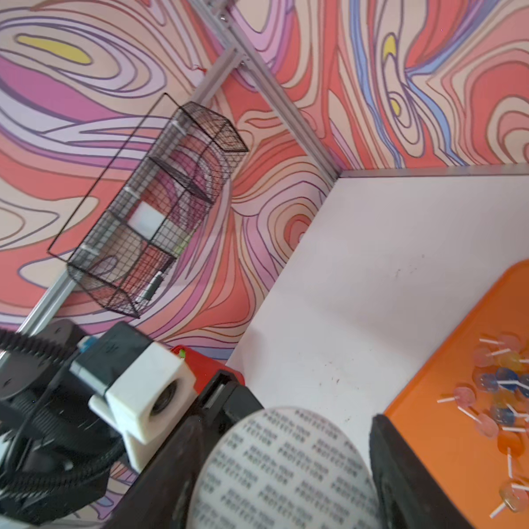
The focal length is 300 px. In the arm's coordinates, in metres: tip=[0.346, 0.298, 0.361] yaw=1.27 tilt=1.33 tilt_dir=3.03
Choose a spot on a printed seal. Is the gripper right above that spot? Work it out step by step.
Printed seal: at (284, 467)
Spot straight below the gripper: (291, 432)
Offset right in the image: about 0.009 m (as if seen from straight overhead; perspective puts the point's pixel left of the landing spot)
Offset up in the image: about -0.013 m
Image right, in the arm's axes = (cos(yaw), sin(yaw)) = (cos(1.27), sin(1.27)) = (0.296, 0.955)
Image up, in the arm's axes = (-sin(yaw), cos(yaw)) = (-0.955, 0.296)
Move = offset right * image right + offset up * image up = 0.009 * (0.296, 0.955) + (-0.013) * (-0.955, 0.296) = (0.015, 0.005) m
Target = tip + move = (0.346, 0.298) + (0.015, 0.005) = (0.361, 0.303) m
Length of the move = sqrt(0.015^2 + 0.005^2) = 0.016 m
Lined up (within 0.02 m)? 0.016 < 0.02, so yes
